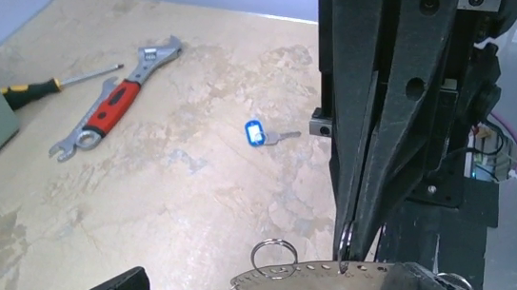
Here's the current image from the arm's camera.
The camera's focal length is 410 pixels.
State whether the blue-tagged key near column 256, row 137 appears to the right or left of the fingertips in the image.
left
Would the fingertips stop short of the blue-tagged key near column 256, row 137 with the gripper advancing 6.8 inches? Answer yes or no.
yes
